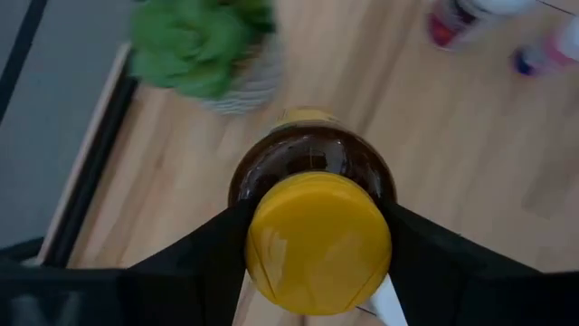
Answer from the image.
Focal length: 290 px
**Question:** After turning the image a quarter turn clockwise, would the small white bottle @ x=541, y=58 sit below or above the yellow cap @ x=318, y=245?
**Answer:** Below.

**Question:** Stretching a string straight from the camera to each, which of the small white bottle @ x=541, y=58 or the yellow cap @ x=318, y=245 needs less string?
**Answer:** The yellow cap.

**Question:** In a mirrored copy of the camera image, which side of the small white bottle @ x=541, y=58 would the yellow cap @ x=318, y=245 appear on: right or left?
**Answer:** Right.

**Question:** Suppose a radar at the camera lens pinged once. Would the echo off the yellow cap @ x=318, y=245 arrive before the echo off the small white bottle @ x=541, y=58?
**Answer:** Yes.

